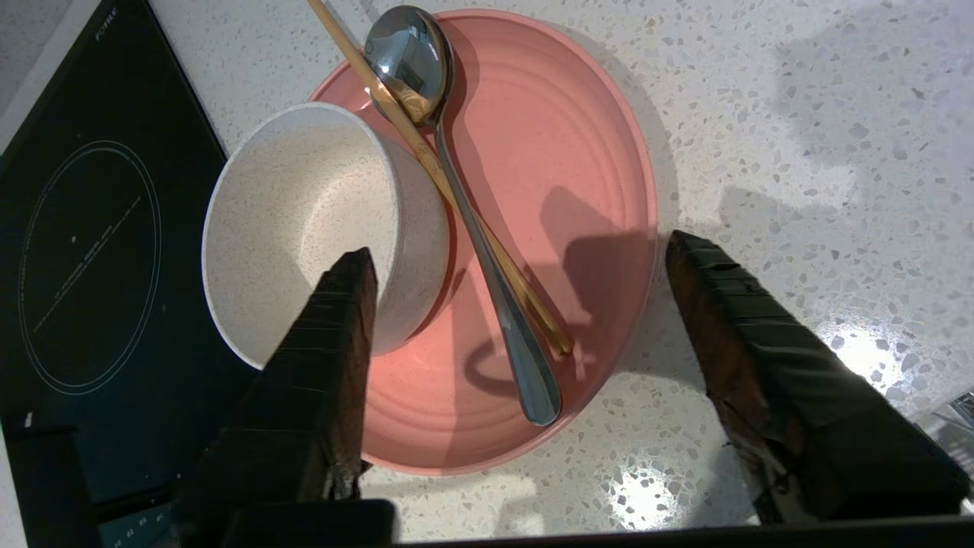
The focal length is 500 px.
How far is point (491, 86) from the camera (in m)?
0.229
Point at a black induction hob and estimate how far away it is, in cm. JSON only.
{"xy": [76, 266], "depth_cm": 37.5}
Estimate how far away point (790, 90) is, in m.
0.173
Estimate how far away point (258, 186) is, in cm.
24.6
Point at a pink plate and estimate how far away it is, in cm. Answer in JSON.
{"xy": [549, 190], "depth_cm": 21.3}
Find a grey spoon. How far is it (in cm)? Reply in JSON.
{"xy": [487, 266], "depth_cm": 21.3}
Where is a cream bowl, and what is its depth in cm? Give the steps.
Location: (304, 221)
Opposite edges: (202, 244), (445, 217)
Size in the image = sqrt((445 - 202)**2 + (244 - 217)**2) = 244 px
Actual size ~ 11.8 cm
Distance from the camera = focal length * actual size / size in the image = 500 * 11.8 / 244 = 24.2 cm
